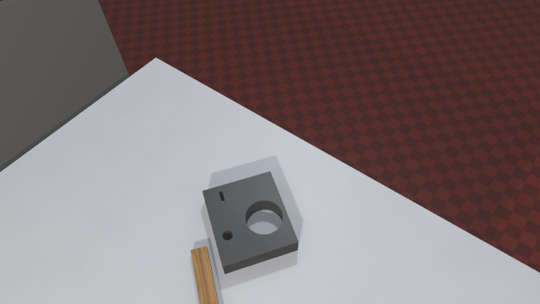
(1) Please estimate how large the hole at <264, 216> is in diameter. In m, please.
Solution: 0.049 metres
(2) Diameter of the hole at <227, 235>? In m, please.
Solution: 0.013 metres
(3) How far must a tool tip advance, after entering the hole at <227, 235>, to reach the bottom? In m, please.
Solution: 0.022 metres
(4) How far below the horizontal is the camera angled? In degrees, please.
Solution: 54 deg
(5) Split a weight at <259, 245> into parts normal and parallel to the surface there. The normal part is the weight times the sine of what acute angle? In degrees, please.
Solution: 90 deg
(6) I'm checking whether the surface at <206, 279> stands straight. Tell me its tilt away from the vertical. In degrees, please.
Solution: 90 deg
